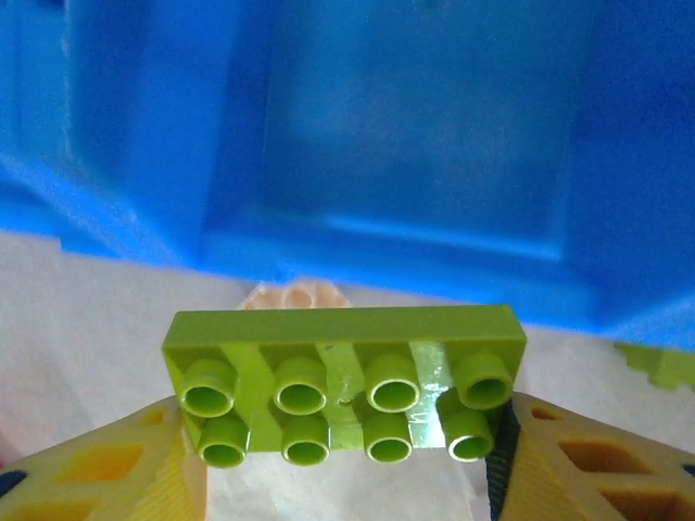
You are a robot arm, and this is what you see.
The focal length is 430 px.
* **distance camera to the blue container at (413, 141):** 178 millimeters
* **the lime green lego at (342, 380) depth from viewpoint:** 78 millimeters
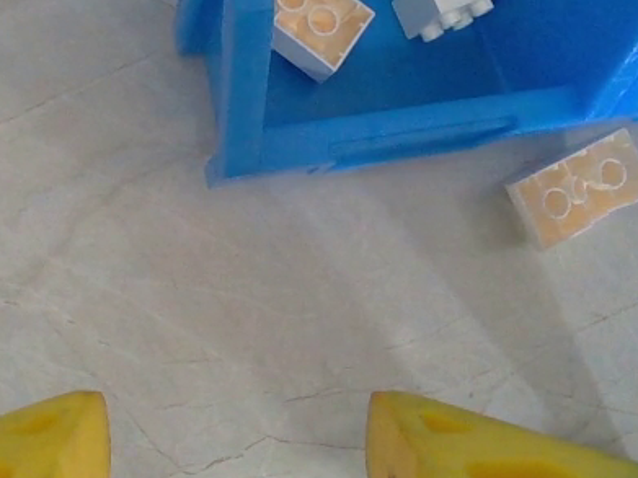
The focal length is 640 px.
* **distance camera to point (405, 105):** 288 millimeters
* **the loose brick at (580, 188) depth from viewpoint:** 293 millimeters
